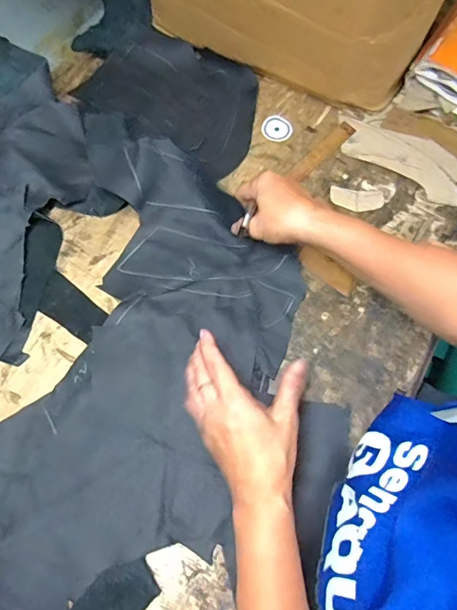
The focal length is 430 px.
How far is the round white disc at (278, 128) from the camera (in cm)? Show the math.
Edge pixels: (260, 129), (293, 129)
Physical size ≈ 4.3 cm
Size in pixels = 293 − 260 = 33 px
Depth = focal length × physical size ÷ size in pixels = 430 × 4.3 ÷ 33 = 56.0 cm
